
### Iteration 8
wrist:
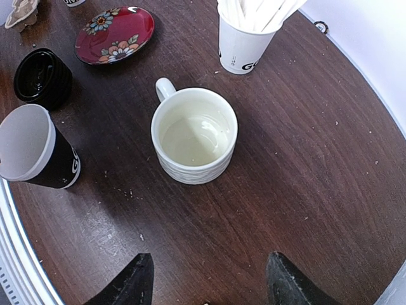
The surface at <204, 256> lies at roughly 262mm from the camera.
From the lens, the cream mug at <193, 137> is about 296mm away.
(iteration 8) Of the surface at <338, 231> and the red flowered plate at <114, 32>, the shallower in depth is the surface at <338, 231>.

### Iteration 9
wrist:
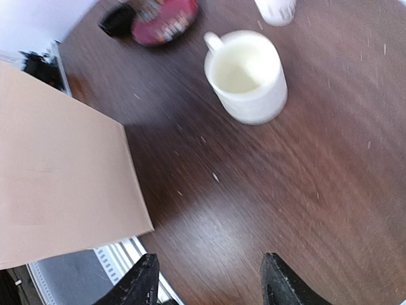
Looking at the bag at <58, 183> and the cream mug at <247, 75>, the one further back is the cream mug.
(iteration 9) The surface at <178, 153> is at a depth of 346mm.
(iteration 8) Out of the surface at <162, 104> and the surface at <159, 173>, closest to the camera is the surface at <162, 104>.
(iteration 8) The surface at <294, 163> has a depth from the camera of 303mm.
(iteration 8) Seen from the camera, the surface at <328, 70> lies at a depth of 356mm.
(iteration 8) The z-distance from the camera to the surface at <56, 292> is 227mm.
